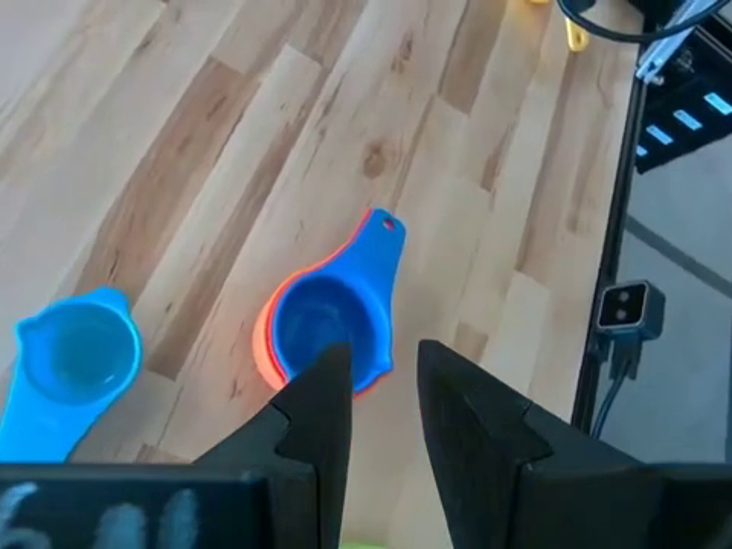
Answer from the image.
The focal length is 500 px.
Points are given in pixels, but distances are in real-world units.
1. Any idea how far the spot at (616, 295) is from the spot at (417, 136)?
Around 23.3 cm, point to point.
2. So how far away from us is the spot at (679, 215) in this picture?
About 208.3 cm from the camera.
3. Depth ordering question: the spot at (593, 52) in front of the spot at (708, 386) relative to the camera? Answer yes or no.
Yes
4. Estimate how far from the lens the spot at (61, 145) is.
Its depth is about 31.5 cm.
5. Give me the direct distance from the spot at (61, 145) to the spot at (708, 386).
224.4 cm
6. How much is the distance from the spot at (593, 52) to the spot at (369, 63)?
I'd say 30.7 cm.
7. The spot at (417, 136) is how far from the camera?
Close to 44.0 cm.
